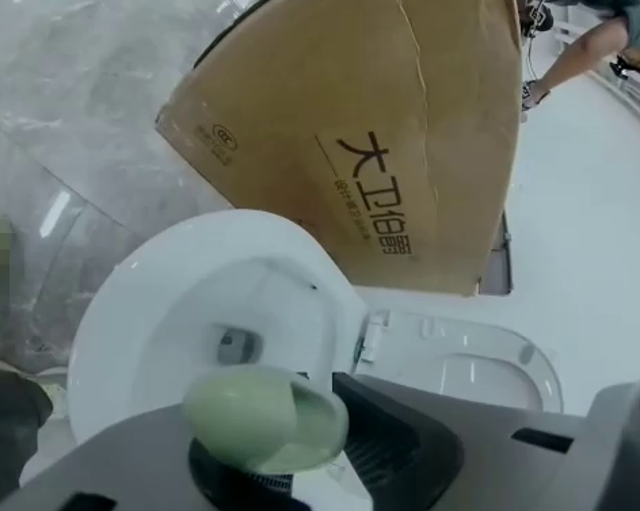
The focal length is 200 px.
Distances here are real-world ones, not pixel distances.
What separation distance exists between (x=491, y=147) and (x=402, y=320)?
32.2 cm

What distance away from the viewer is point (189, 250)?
12.5cm

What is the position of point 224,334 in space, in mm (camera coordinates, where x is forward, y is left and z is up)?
(358, 186, -151)

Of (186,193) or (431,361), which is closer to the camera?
(431,361)

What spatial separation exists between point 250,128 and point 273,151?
0.196 feet

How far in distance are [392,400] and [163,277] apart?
14.1 cm

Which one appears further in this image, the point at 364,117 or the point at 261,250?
the point at 364,117

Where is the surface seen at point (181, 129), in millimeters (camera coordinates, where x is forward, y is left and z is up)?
(362, 298, 280)

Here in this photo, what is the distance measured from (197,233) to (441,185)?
36.3cm

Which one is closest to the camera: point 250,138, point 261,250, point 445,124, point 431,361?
point 261,250

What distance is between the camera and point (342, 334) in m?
0.352

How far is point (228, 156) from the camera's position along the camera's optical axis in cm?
40.5

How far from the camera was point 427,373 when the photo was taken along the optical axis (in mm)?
303

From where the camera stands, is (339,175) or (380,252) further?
(380,252)

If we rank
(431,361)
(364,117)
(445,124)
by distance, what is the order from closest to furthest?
(445,124) < (364,117) < (431,361)

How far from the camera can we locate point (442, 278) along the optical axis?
54.5 centimetres

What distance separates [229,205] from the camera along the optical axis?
554 mm

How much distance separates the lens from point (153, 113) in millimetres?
349

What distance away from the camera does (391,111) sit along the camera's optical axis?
0.250 metres

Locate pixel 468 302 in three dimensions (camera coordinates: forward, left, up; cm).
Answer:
(56.0, -47.4, -14.3)

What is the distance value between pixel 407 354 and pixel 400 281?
0.340 metres

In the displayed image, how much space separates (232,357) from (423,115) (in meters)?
0.536

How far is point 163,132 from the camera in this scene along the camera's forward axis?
14.71 inches
